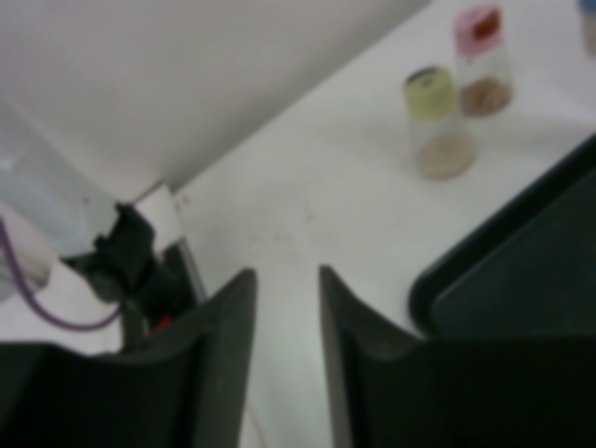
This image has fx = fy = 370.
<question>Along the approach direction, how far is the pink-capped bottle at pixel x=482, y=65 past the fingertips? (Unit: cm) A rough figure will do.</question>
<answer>Roughly 31 cm.</answer>
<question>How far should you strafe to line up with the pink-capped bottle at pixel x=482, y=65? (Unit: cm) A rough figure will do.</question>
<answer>21 cm to the right.</answer>
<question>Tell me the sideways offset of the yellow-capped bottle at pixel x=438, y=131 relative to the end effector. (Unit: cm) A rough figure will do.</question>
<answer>15 cm to the right.</answer>
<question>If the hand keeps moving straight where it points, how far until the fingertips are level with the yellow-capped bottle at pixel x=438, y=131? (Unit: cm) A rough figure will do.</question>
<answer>Roughly 23 cm.</answer>
